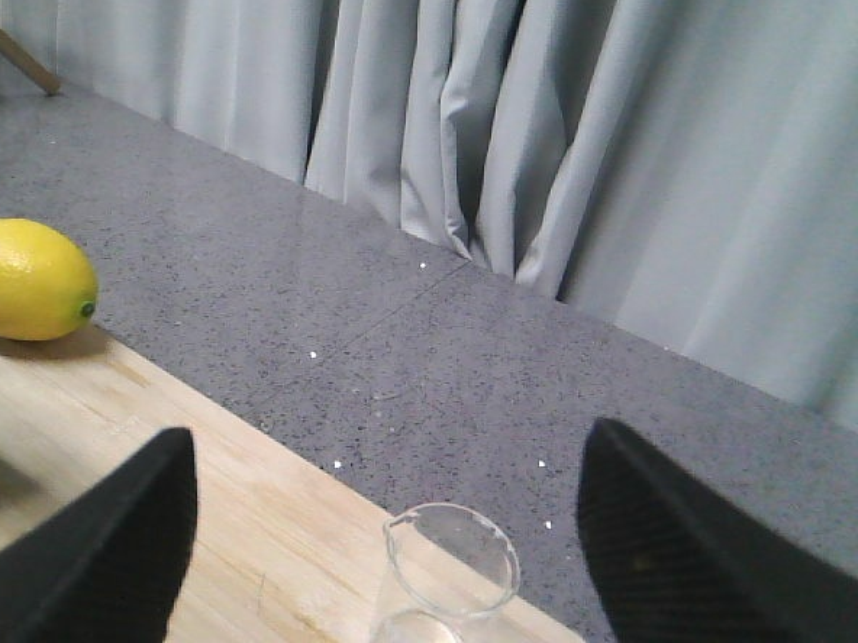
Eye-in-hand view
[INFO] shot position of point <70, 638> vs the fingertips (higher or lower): Lower.
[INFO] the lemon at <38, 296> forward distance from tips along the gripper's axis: 25.1 centimeters.
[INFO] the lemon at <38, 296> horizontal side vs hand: Left.
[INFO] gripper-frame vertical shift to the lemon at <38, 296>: Down: 6.8 centimeters.
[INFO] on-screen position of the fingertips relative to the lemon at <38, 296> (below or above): Below.
